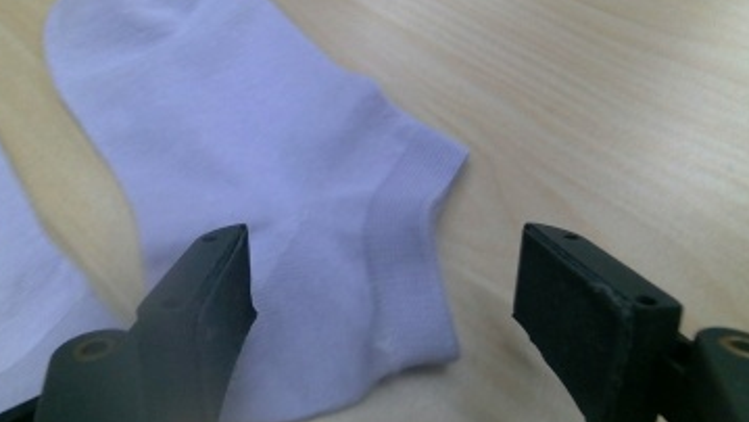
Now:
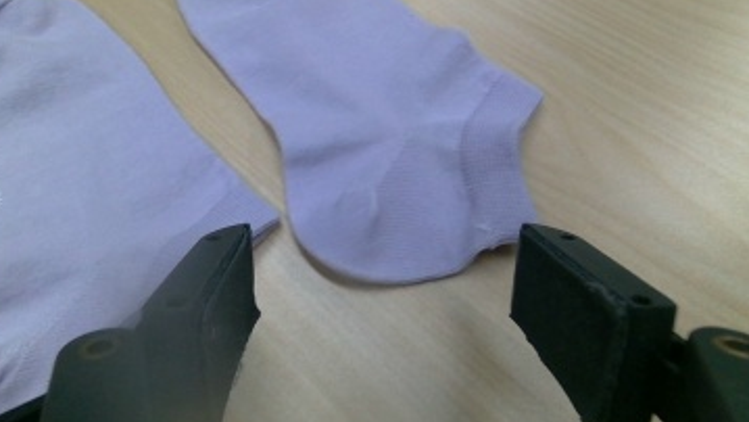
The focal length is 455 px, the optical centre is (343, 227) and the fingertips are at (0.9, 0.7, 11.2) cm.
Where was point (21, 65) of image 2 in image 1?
out of view
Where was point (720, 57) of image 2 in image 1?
[673, 93]
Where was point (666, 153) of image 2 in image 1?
[613, 218]
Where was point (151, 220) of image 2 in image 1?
out of view
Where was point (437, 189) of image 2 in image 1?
[334, 287]
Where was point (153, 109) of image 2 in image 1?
out of view
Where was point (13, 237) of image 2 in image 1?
out of view
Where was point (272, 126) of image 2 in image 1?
[135, 212]
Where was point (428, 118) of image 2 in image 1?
[328, 191]
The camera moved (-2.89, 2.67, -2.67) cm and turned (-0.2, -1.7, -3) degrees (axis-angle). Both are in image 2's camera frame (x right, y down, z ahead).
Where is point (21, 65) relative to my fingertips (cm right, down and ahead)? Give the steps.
Same point in image 1: out of view, so can't triangulate
Estimated depth ≈ 16.8 cm
Right of the camera = (x − centre x) × depth / focal length = (21 − 343) × 16.8 / 455 = -11.9 cm
Down from the camera = (y − centre y) × depth / focal length = (65 − 227) × 16.8 / 455 = -6.0 cm
From the fingertips = (right, down, depth) − fingertips = (-11.9, -6.0, 16.8) − (0.9, 0.7, 11.2) = (-12.8, -6.7, 5.6) cm
Would closing now pinch that exact spot? no
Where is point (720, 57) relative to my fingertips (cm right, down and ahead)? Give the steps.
Same point in image 1: (673, 93)
Lens distortion: small
Corrected for the turn = (673, 93) rotated by (0.2, 1.7, 3) degrees = (701, 106)
Parallax in y = 106 − 57 = 49 px
Pixels from centre = 106 − 227 = -121 px
Depth = (focal length × move down − pixels from centre × move ahead) / parallax = (455 × 2.67 − (-121) × (-2.67)) / 49 = (1214.85 − 323.07) / 49 = 891.78 / 49 = 18.2 cm
Right of the camera ≈ 15.3 cm
Down from the camera ≈ -6.8 cm
From the fingertips = (right, down, depth) − fingertips = (15.3, -6.8, 18.2) − (0.9, 0.7, 11.2) = (14.4, -7.5, 7.0) cm
Would closing now pinch that exact spot? no
